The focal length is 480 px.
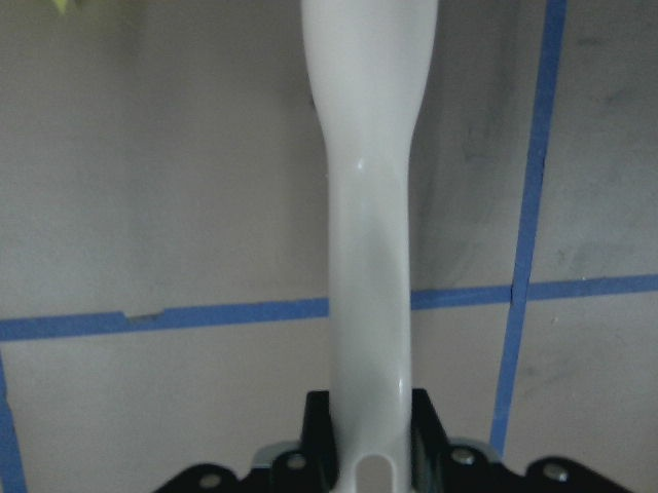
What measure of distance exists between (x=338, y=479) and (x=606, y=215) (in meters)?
0.19

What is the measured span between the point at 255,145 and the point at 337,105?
0.07 meters

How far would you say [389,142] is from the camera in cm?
13.5

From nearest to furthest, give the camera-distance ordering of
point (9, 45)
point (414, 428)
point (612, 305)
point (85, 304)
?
point (414, 428)
point (9, 45)
point (85, 304)
point (612, 305)

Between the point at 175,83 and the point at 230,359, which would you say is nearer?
the point at 175,83

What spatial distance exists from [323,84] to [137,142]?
3.38 inches

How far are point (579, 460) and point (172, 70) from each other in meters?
0.31

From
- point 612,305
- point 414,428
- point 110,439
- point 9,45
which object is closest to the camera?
point 414,428

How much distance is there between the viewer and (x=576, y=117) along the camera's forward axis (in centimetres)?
22.3

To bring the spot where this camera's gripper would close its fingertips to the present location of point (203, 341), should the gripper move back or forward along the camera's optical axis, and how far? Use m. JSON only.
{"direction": "forward", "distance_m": 0.053}

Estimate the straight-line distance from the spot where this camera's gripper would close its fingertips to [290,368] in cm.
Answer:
7.4

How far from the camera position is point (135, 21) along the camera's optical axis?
171 mm

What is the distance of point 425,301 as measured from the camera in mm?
233

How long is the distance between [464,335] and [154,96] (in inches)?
7.14

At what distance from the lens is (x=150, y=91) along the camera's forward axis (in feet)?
0.59

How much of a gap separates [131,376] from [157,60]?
134mm

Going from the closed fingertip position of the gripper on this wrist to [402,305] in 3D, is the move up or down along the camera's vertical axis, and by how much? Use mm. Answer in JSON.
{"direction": "up", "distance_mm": 42}

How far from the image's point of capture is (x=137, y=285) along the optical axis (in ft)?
0.65

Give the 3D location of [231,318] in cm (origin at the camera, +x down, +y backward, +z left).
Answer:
(3.4, -21.3, 4.6)

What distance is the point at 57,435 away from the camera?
8.26 inches

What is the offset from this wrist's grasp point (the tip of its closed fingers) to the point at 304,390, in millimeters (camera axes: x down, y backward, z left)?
(12, -72, 26)

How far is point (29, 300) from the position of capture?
0.624 ft

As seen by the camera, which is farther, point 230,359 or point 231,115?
point 230,359

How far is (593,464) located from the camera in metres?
0.29

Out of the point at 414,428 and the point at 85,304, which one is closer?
the point at 414,428

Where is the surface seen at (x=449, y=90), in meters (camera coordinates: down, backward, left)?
(-0.066, -0.205, -0.050)

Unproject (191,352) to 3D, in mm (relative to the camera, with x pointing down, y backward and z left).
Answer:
(49, -213, 64)
